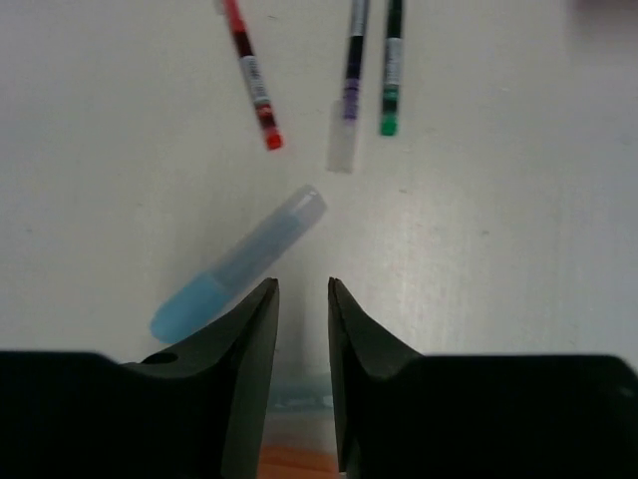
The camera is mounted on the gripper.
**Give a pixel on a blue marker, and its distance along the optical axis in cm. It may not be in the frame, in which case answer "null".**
column 239, row 263, 22.7 centimetres

